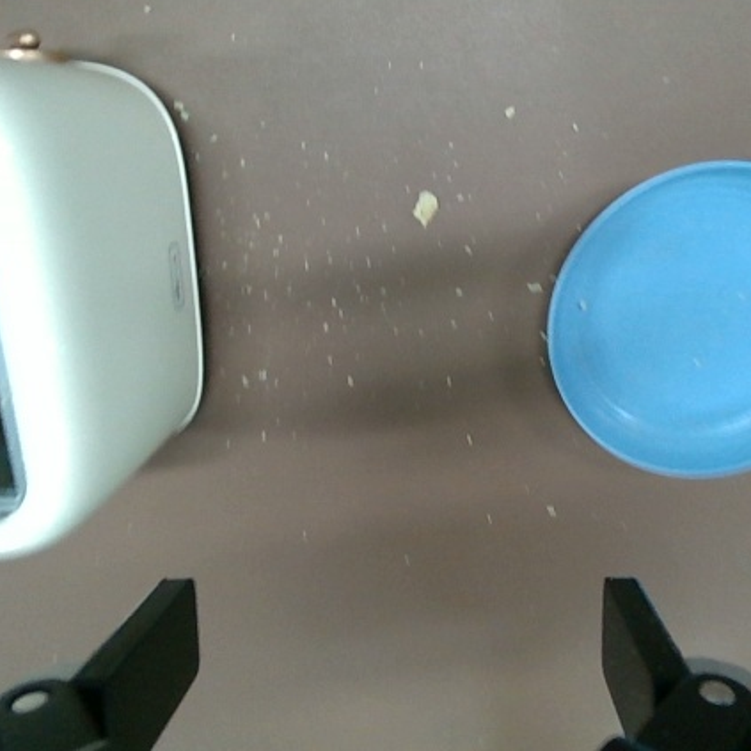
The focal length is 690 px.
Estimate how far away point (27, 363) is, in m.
0.282
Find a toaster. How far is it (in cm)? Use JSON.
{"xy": [39, 350], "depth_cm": 28.3}
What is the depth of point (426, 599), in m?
0.504
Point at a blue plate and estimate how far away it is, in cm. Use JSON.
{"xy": [714, 324], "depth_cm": 43.4}
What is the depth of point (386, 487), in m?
0.478
